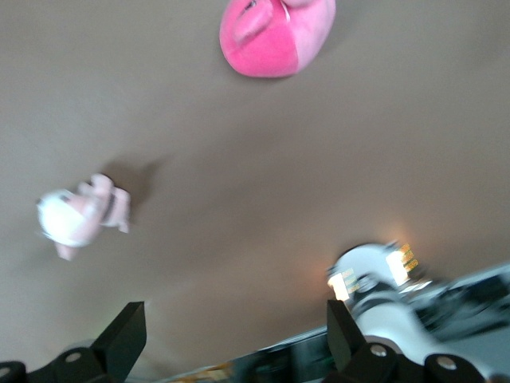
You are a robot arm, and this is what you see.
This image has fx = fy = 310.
Where is the pink toy seen at (269, 37) left-right relative to the gripper fingers, and how far?
1: 0.032 m left
2: 0.032 m right
2

The pink toy seen at (269, 37): how far in front of the fingers, along the direction the hand points?
1: 0.301 m
2: 0.079 m
3: 0.040 m
4: 0.154 m
1

